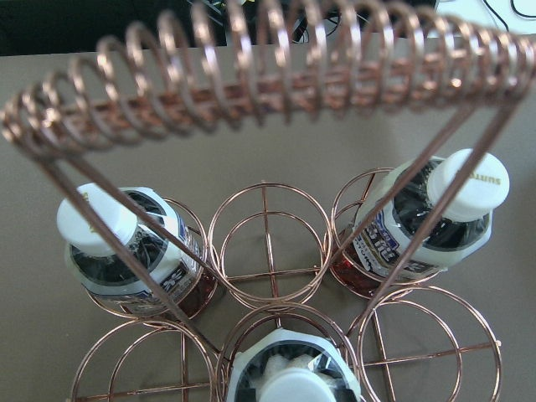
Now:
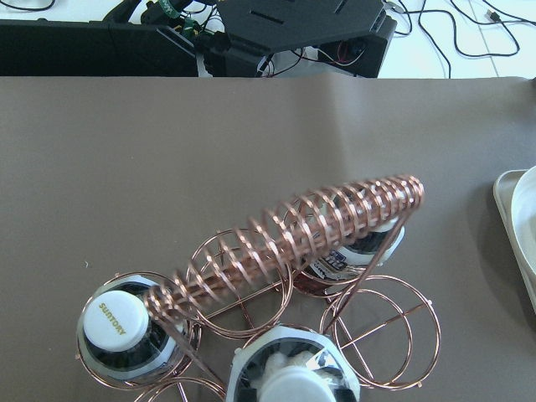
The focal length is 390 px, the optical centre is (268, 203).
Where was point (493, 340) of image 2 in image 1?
out of view
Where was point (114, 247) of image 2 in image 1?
hidden
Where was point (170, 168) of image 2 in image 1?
[197, 142]
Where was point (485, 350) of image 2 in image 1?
out of view
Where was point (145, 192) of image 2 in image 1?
[171, 168]
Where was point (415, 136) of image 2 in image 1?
hidden
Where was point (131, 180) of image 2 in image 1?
[156, 156]
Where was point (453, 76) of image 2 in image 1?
hidden
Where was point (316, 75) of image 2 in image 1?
hidden
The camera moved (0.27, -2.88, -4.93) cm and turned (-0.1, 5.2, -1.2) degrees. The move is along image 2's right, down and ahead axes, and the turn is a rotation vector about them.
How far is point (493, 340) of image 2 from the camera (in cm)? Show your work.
In image 1: out of view, so can't triangulate
Estimated depth ≈ 42.1 cm
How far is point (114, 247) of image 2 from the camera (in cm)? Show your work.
In image 1: hidden, so can't triangulate
Estimated depth ≈ 43.6 cm
